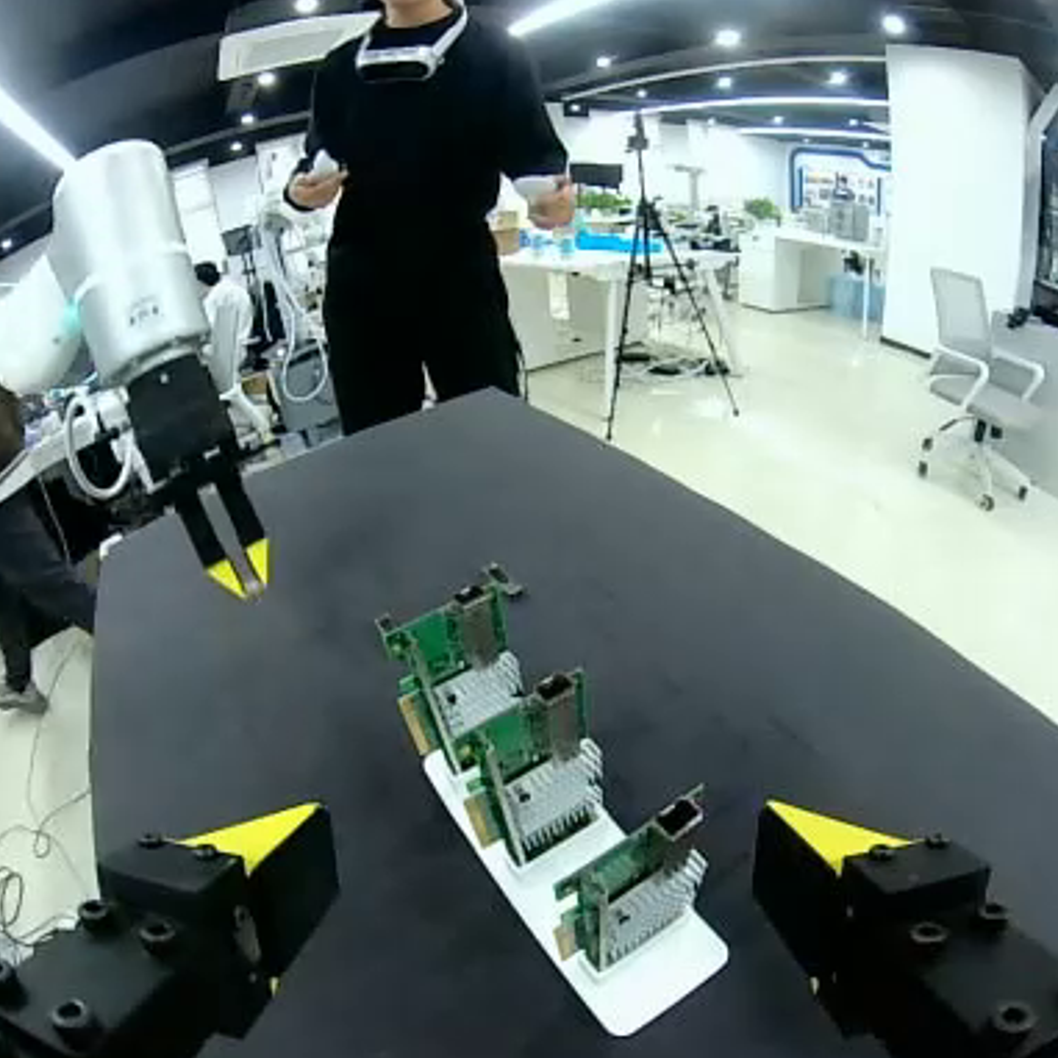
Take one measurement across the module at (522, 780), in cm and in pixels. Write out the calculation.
Real size: about 6.6 cm
Edge pixels: (470, 815), (588, 737)
Apparent size = sqrt((588 - 470)^2 + (815 - 737)^2) = 141 px
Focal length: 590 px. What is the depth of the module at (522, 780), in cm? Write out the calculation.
Depth = focal length * real size / apparent size = 590 * 6.6 / 141 = 27.6 cm
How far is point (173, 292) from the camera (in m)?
0.290
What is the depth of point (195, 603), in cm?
55.2
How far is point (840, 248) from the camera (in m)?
3.464
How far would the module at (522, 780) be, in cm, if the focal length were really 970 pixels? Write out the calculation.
Depth = focal length * real size / apparent size = 970 * 6.6 / 141 = 45.4 cm
